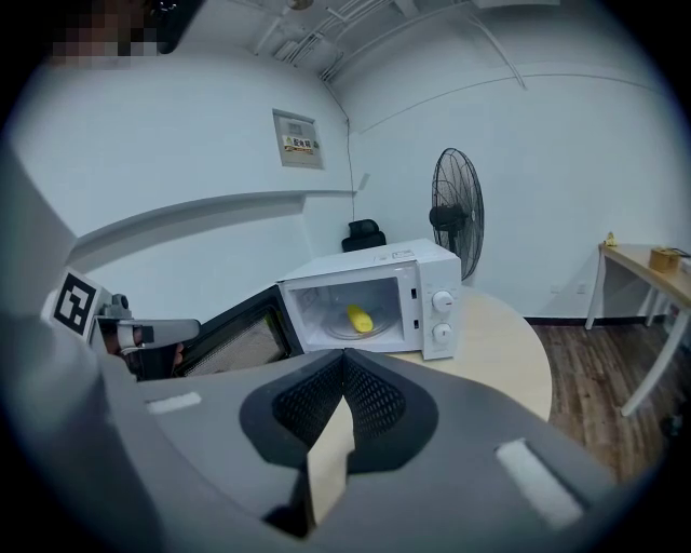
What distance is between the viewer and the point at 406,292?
1.118ft

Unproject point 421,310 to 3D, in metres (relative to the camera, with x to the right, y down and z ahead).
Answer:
(0.160, 0.082, 0.321)

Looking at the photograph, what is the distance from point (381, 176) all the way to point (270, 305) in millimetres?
1654

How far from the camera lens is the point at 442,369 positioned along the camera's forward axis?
315 mm

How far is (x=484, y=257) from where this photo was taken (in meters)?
0.833

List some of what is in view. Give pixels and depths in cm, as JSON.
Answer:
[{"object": "corn", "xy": [360, 319], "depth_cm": 44.0}, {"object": "standing fan", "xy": [457, 211], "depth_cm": 83.2}]

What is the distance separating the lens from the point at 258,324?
35.6cm

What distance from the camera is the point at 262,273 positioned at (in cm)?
114.2

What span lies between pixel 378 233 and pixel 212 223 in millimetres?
1464

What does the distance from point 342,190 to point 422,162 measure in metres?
0.806

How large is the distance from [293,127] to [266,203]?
0.748m

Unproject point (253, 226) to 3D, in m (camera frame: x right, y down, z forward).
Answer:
(-0.678, -0.333, 1.078)

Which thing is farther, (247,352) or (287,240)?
(287,240)

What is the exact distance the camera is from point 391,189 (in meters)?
1.504

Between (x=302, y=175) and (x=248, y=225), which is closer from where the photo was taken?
(x=248, y=225)

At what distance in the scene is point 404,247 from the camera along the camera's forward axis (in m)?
0.444

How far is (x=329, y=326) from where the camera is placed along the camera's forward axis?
0.527m

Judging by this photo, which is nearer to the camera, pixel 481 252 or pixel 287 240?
pixel 481 252
